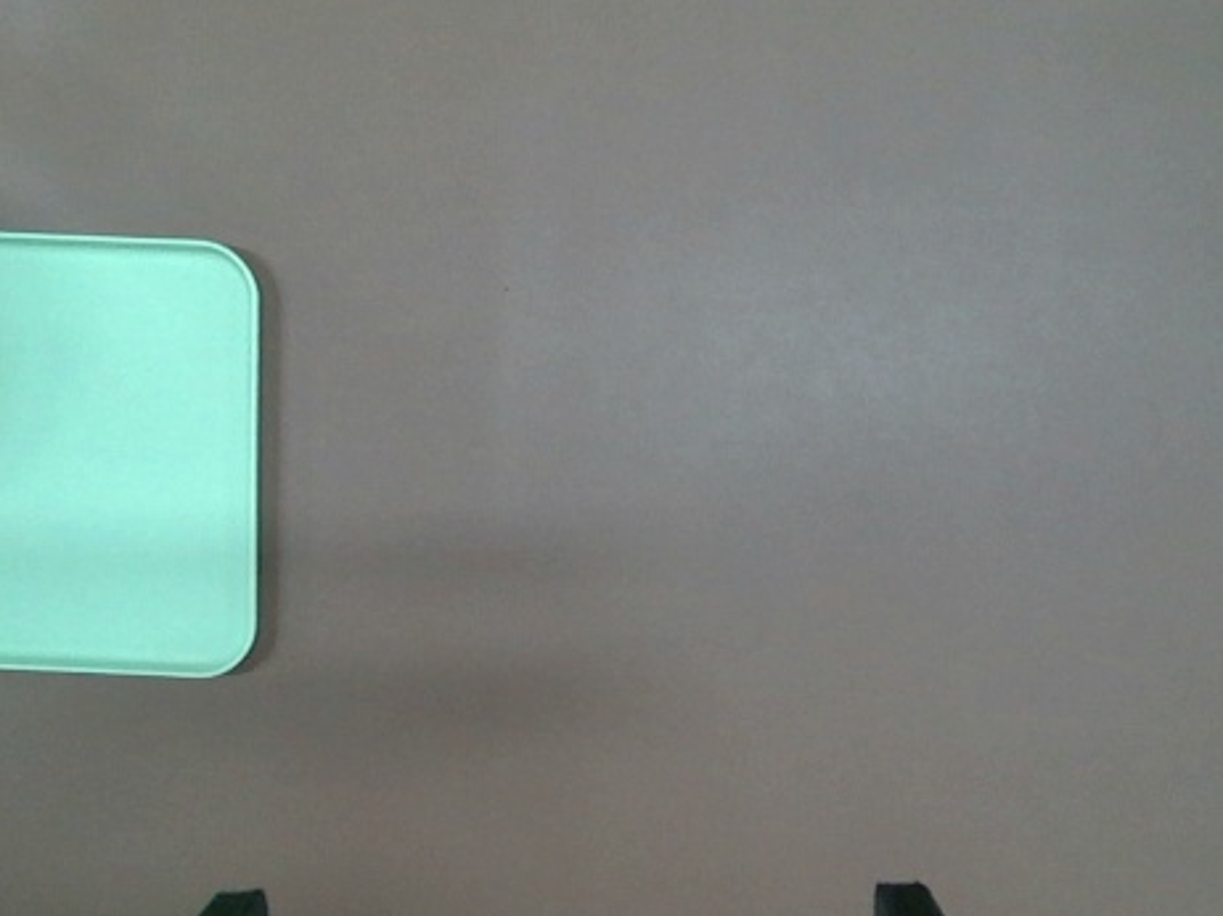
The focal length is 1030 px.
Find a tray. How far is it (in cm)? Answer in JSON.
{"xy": [27, 411], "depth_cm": 62.3}
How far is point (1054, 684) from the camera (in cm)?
64.0
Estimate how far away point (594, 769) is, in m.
0.647
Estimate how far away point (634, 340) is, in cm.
62.0
